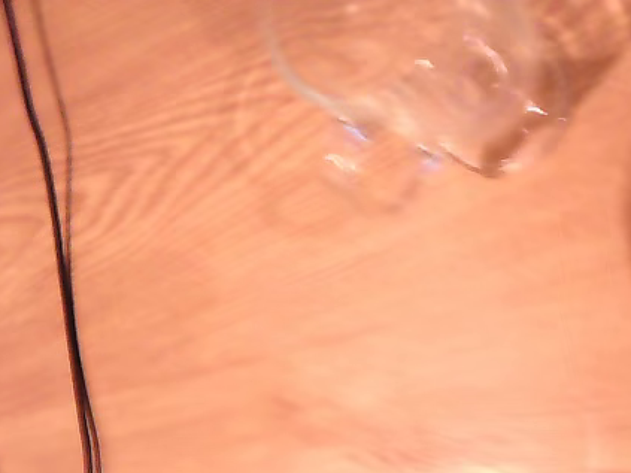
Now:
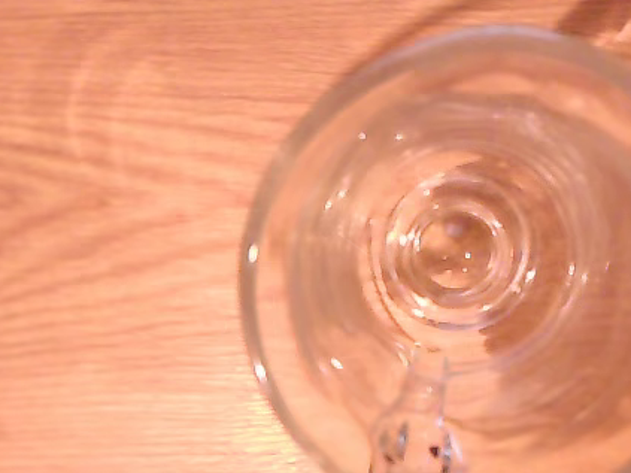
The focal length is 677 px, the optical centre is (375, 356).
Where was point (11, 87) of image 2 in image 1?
[157, 89]
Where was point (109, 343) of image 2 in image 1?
[230, 226]
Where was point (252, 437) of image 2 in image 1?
[326, 258]
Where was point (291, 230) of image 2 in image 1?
[321, 104]
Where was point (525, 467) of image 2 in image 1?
[514, 208]
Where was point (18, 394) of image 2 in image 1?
[184, 282]
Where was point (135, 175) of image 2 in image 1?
[228, 111]
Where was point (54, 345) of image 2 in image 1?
[200, 240]
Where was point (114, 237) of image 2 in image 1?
[222, 156]
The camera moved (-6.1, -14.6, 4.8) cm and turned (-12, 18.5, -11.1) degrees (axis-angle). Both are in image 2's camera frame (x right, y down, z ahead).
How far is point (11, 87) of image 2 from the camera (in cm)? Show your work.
Match in image 1: (157, 89)
Lens distortion: small
Corrected for the turn = (157, 89) rotated by (12, -18.5, 11.1) degrees = (-80, -240)
Parallax in y = -240 − 87 = -327 px
Pixels from centre = -240 − 356 = -596 px
Depth = (focal length × move down − pixels from centre × move ahead) / parallax = (677 × (-14.6) − (-596) × 4.8) / (-327) = (-9884.2 − (-2860.8)) / (-327) = -7023.4 / (-327) = 21.5 cm
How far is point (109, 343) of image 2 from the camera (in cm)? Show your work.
Match in image 1: (230, 226)
Lens distortion: small
Corrected for the turn = (230, 226) rotated by (12, -18.5, 11.1) degrees = (5, -15)
Parallax in y = -15 − 343 = -358 px
Pixels from centre = -15 − 356 = -371 px
Depth = (focal length × move down − pixels from centre × move ahead) / parallax = (677 × (-14.6) − (-371) × 4.8) / (-358) = (-9884.2 − (-1780.8)) / (-358) = -8103.4 / (-358) = 22.6 cm
